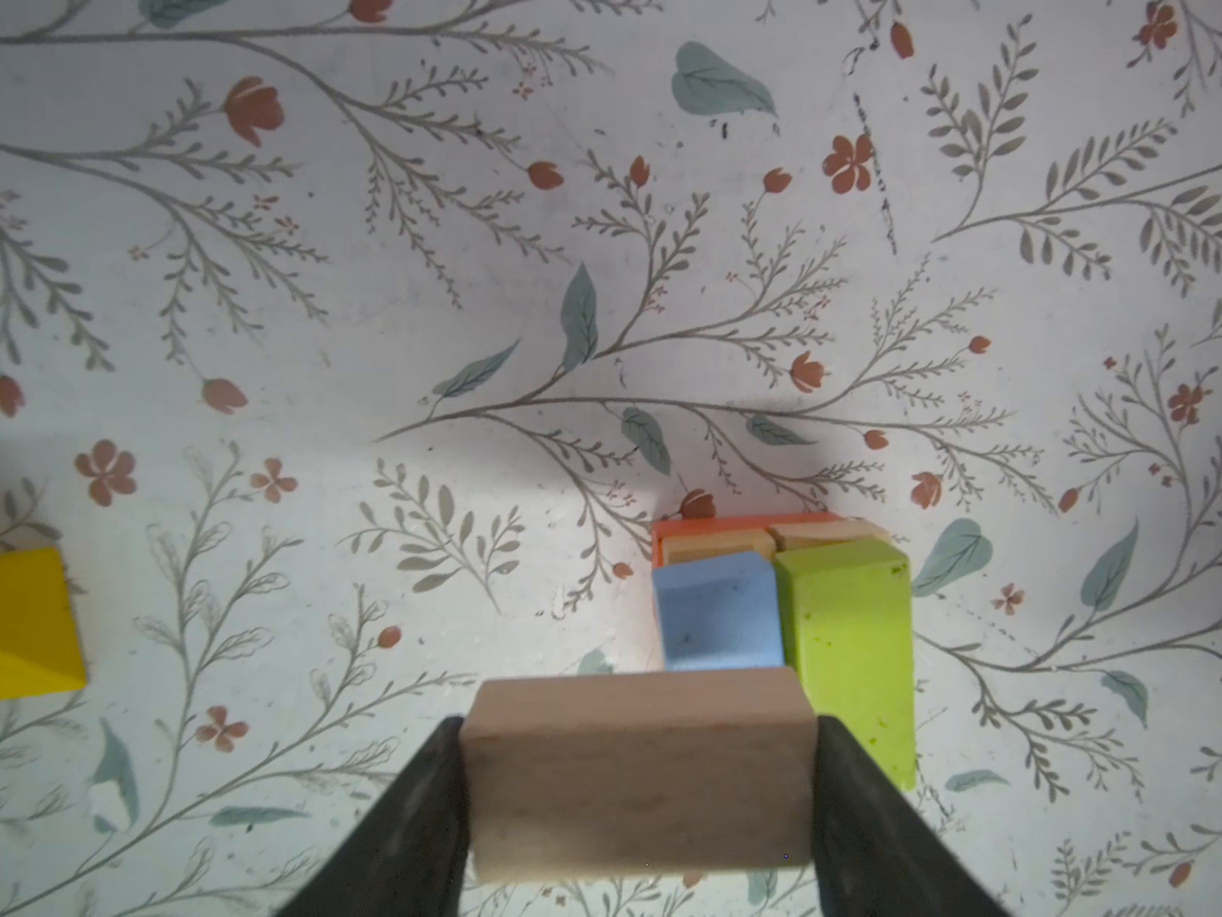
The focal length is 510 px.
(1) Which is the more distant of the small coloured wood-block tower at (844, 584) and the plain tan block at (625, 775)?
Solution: the small coloured wood-block tower
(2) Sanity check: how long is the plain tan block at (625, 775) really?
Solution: roughly 5.8 cm
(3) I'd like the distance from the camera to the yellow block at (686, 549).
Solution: roughly 13.9 cm
